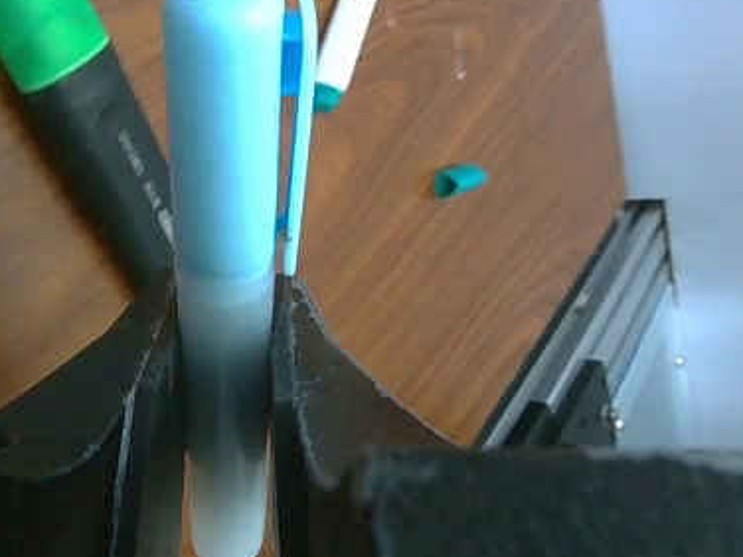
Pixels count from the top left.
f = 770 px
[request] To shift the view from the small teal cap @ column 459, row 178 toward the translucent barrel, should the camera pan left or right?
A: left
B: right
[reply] A
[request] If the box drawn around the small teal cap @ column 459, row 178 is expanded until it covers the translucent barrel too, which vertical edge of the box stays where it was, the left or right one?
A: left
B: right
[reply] B
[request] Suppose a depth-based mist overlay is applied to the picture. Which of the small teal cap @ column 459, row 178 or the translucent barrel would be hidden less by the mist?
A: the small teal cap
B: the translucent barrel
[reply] B
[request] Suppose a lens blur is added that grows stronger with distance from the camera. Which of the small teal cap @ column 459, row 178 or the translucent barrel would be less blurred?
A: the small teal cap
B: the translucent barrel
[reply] B
